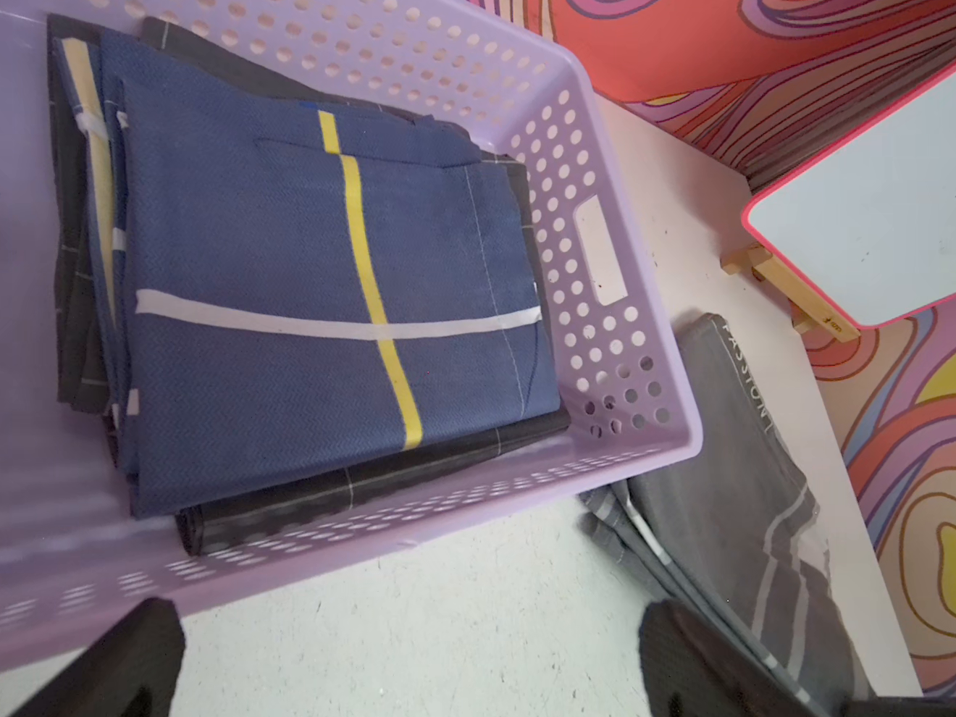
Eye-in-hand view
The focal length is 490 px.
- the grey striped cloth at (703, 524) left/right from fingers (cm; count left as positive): -22.0
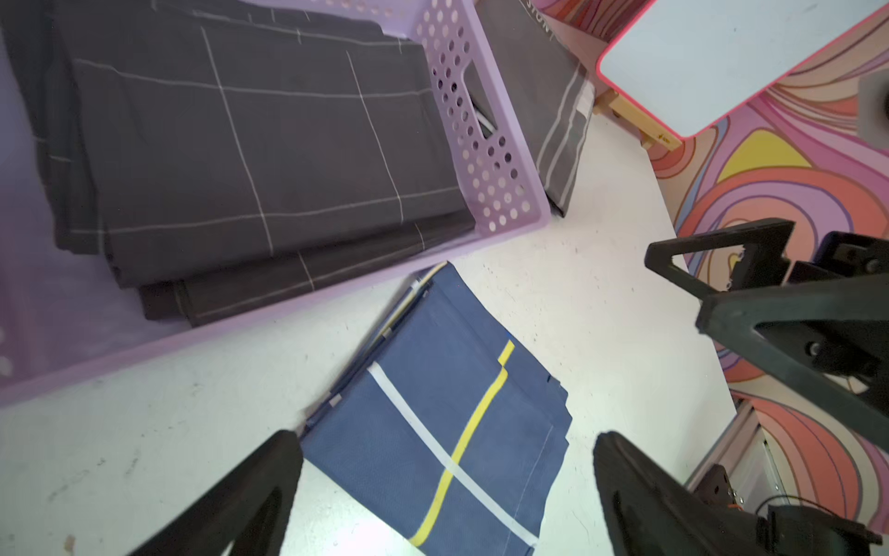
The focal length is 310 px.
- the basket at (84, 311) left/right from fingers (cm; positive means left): +19.2
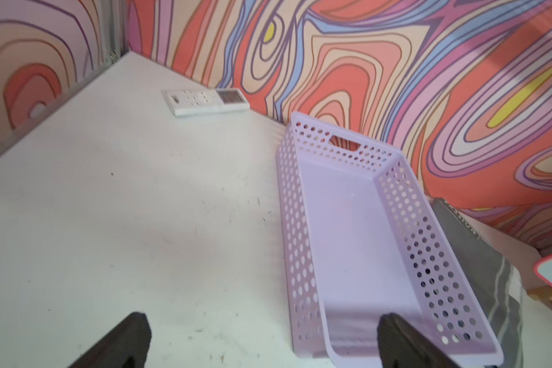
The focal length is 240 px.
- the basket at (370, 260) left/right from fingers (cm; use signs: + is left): -18.2
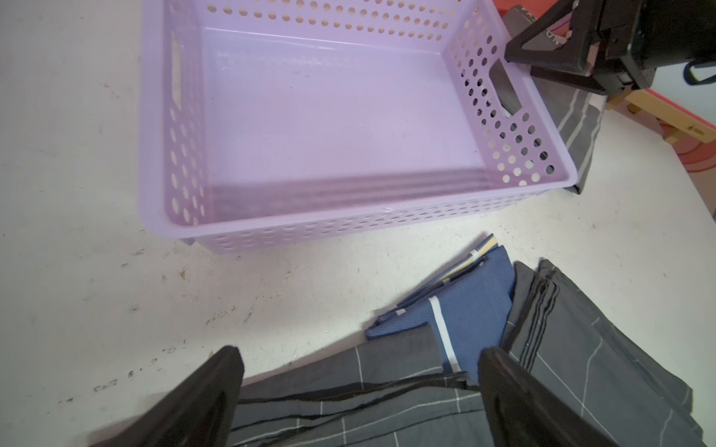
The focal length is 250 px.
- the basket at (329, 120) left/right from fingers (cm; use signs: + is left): +3.2
